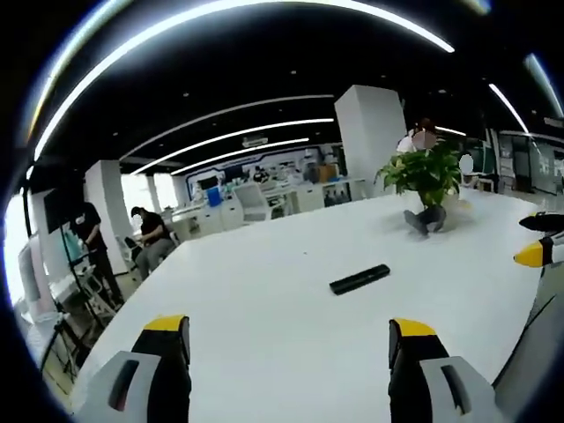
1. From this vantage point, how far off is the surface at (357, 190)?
Roughly 3.175 m
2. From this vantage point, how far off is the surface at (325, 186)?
Roughly 2.880 m
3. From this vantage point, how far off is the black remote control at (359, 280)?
Roughly 0.384 m
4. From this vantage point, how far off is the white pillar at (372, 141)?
Roughly 2.604 m
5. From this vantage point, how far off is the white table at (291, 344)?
Roughly 0.267 m
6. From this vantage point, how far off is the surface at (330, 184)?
Roughly 2.824 m
